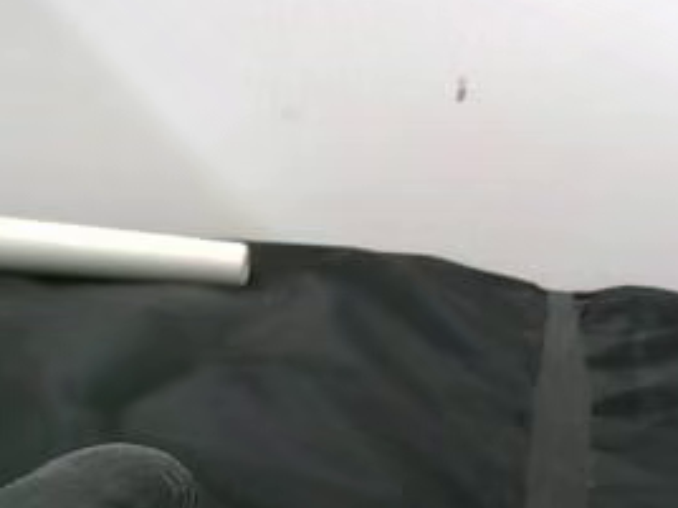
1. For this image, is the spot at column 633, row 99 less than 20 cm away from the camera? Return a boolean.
False
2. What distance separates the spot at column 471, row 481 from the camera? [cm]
The camera is 34.3 cm from the spot at column 471, row 481.
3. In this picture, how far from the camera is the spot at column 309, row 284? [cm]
I'd say 57.9 cm.
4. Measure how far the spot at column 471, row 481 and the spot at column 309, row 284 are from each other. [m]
Best guess: 0.252 m.
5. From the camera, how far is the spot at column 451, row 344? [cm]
Roughly 48.3 cm from the viewpoint.
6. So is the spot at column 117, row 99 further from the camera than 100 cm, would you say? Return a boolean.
False
